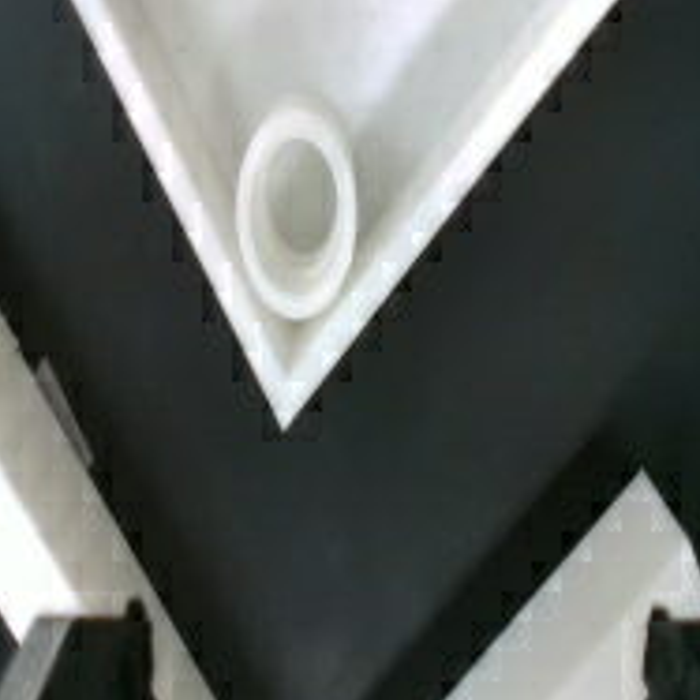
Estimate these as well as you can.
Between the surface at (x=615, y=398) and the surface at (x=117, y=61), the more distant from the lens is the surface at (x=615, y=398).
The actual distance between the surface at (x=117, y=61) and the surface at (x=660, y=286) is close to 17 centimeters.
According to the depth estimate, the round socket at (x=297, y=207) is 19 centimeters from the camera.
